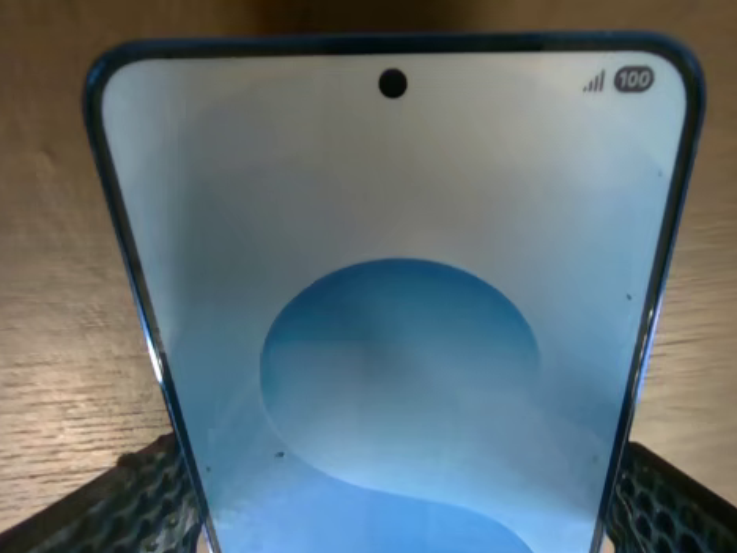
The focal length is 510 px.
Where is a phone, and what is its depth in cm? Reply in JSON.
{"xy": [394, 199], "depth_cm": 6.6}
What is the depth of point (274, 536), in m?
0.093
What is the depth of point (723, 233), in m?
0.113
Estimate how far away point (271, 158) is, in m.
0.064
